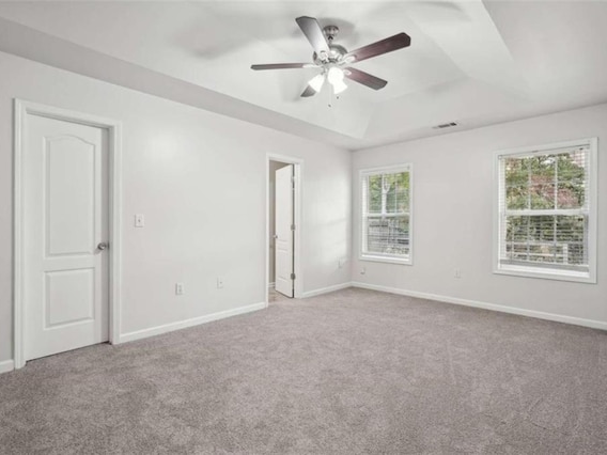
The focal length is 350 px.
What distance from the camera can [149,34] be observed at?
285cm

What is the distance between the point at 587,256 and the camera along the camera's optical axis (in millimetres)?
4020

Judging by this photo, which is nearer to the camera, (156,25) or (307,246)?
(156,25)

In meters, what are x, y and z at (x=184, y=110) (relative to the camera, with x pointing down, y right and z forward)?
(-1.29, -1.32, 3.81)

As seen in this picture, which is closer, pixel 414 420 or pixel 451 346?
pixel 414 420

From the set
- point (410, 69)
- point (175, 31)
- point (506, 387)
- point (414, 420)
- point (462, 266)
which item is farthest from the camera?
point (462, 266)

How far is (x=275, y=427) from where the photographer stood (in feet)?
6.58

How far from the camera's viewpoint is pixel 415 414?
7.03 ft

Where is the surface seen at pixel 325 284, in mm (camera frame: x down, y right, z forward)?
(949, 361, 5742)

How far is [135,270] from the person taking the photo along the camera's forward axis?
3.46 metres

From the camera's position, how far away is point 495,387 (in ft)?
8.22

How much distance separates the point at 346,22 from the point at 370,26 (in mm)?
217

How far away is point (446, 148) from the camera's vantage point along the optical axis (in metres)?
5.11

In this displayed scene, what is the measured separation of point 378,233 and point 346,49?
337 cm

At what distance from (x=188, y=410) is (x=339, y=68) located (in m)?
2.79

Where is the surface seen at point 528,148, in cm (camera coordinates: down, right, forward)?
(-98, 281, 435)

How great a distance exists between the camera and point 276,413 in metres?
2.14

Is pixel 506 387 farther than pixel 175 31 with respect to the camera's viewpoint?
No

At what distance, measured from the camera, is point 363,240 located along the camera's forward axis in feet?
20.3

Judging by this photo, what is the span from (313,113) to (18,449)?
4.07m

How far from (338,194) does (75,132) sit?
392cm

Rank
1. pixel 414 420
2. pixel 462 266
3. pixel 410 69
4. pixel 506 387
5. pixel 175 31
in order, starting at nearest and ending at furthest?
1. pixel 414 420
2. pixel 506 387
3. pixel 175 31
4. pixel 410 69
5. pixel 462 266

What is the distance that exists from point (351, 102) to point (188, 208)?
267 cm
